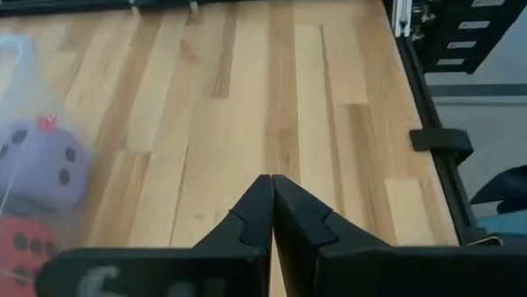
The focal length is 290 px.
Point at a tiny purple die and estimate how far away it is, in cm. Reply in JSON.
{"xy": [43, 162], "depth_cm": 27.4}
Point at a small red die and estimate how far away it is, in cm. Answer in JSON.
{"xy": [25, 247], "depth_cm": 24.6}
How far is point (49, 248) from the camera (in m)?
0.276
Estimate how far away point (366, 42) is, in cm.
41.9
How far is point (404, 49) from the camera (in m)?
0.403
